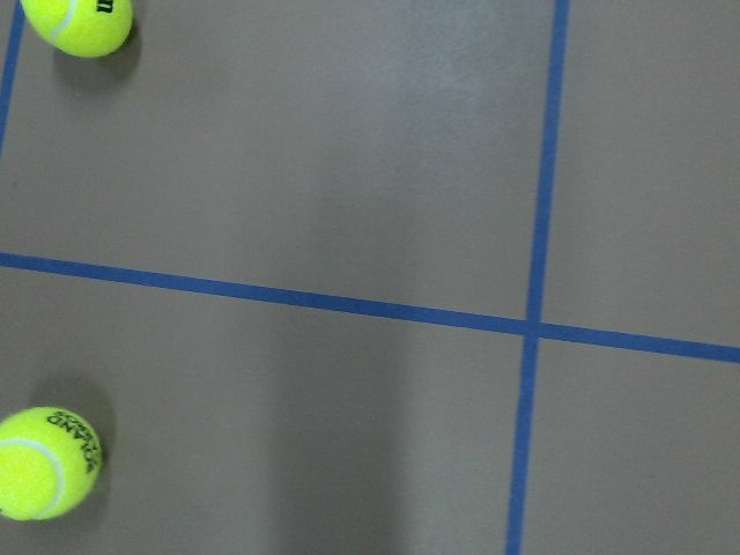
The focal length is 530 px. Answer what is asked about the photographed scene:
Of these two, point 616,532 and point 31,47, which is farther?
point 31,47

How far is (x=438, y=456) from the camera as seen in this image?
0.355 meters

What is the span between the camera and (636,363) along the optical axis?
34.7 centimetres

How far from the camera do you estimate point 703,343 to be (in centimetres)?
34.6

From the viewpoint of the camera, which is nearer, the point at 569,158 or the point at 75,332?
the point at 569,158

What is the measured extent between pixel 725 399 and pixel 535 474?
0.426ft

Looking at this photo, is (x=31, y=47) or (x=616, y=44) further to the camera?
(x=31, y=47)

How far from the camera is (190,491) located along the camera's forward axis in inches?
14.51

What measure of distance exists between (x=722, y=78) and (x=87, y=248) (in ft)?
1.491

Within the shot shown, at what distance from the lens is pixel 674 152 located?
1.157 feet

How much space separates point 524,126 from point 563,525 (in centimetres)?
26.5

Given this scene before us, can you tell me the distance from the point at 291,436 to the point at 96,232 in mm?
203

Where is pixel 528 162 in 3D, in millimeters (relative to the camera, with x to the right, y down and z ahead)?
(108, -77, 361)

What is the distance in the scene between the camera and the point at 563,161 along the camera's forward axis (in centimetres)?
35.9

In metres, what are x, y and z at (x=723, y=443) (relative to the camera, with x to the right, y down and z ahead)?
(0.226, 0.107, 0.339)

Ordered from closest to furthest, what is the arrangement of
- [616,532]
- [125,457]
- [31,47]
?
[616,532]
[125,457]
[31,47]

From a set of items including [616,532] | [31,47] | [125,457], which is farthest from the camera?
[31,47]

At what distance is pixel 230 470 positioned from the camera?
1.205 feet

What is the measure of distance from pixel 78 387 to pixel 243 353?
12.3cm

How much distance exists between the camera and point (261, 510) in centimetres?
36.4

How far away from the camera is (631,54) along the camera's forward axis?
14.15 inches

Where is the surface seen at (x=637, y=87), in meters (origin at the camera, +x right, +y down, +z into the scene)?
(0.180, -0.127, 0.358)

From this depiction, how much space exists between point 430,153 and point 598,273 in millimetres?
138
